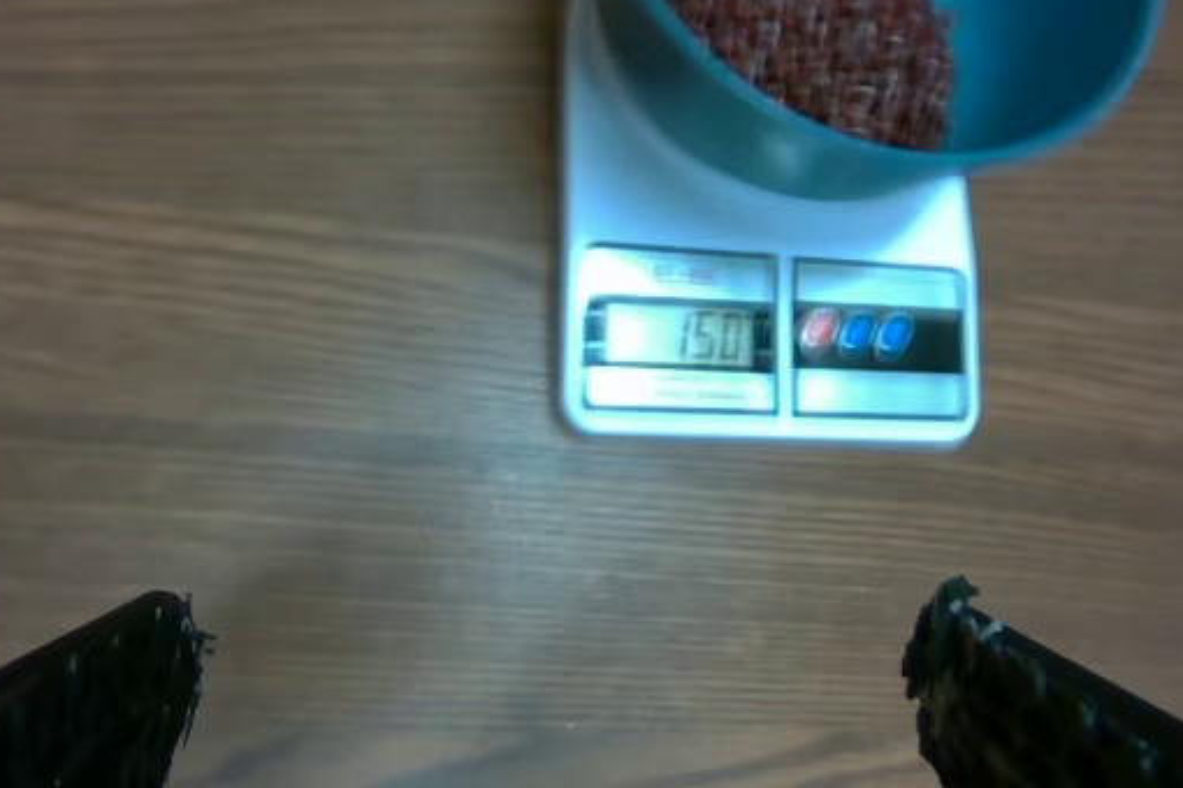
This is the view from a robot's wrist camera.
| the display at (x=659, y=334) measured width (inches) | 0.8 |
